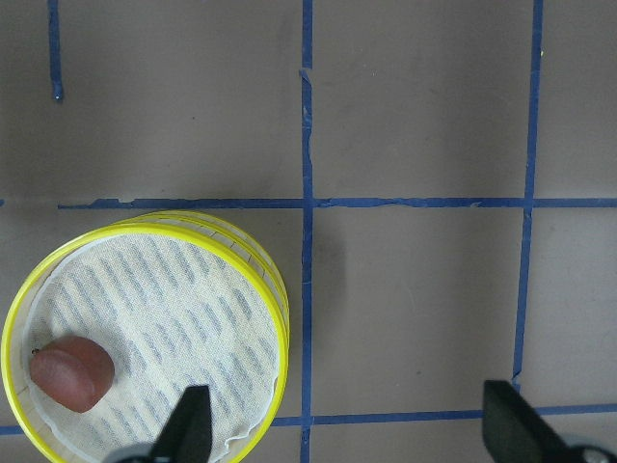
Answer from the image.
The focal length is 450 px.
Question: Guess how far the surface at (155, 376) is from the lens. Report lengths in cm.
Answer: 38.2 cm

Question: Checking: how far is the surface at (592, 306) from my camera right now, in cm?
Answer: 49.5 cm

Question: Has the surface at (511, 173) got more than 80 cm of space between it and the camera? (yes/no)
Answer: No

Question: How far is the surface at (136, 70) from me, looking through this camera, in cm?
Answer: 43.1 cm

